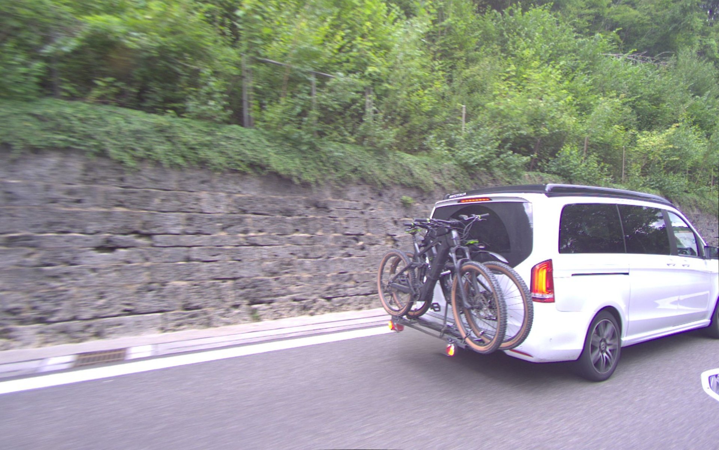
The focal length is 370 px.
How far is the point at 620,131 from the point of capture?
625 inches

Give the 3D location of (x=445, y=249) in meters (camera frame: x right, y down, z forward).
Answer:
(0.64, 0.16, 2.82)

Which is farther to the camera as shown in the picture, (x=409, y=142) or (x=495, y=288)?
(x=409, y=142)

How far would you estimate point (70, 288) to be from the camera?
4.45 m

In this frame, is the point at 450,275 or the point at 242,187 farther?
the point at 242,187

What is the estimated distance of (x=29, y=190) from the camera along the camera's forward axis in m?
4.50

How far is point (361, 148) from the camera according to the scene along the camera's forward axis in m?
7.13

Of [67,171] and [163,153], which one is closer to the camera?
[67,171]

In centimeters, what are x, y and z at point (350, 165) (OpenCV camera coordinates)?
(-23, -111, 693)

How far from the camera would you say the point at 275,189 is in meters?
6.14

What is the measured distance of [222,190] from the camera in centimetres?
571

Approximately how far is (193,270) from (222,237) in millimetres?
630

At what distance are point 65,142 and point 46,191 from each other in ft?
2.22

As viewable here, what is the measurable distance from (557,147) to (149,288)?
10835 mm

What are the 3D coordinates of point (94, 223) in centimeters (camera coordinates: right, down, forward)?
(-346, -5, 476)

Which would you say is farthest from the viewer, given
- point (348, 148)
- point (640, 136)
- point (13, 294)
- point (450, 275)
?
point (640, 136)

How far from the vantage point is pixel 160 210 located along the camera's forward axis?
5187mm

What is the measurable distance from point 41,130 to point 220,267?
2.74m

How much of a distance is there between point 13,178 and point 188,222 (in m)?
1.98

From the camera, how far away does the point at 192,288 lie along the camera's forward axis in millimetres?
5115

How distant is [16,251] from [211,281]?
7.11 ft

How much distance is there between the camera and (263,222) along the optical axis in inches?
231

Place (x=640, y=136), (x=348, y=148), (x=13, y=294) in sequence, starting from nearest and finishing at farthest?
(x=13, y=294) < (x=348, y=148) < (x=640, y=136)
